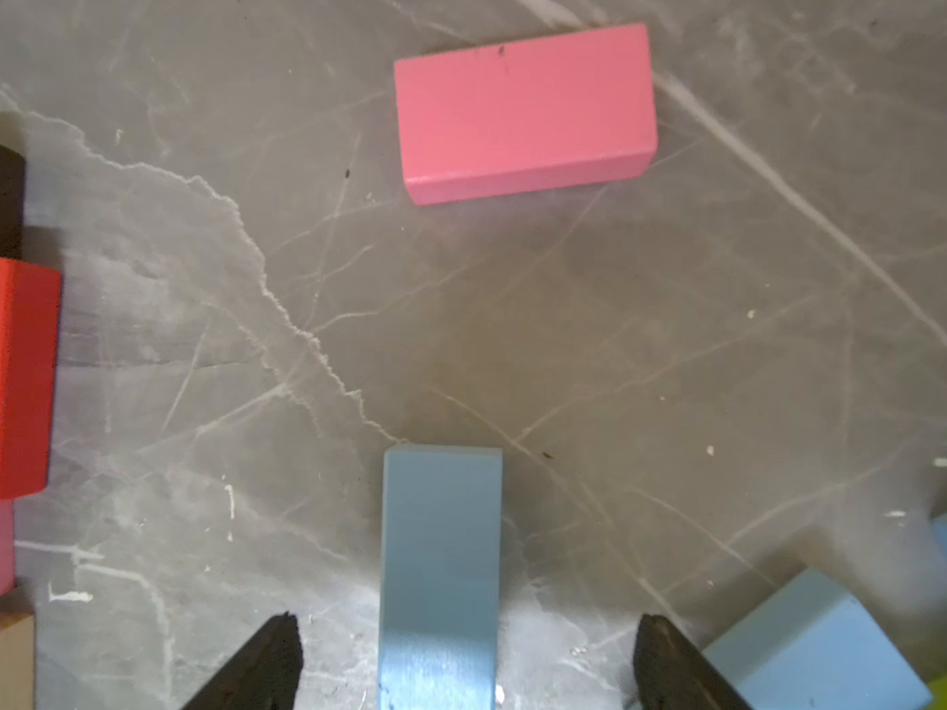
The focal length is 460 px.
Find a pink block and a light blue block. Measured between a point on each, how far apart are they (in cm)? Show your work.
Pink block: pixel (527, 115), depth ~ 10.9 cm
Light blue block: pixel (441, 489), depth ~ 10.7 cm
Difference in the image plane ~ 8.5 cm
Depth difference = 10.9 - 10.7 = 0.2 cm
Distance = sqrt(difference in the image plane**2 + depth difference**2) = sqrt(8.5**2 + 0.2**2) = 8.5 cm
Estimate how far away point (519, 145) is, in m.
0.109
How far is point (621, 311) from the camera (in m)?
0.122
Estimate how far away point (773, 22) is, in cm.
12.0
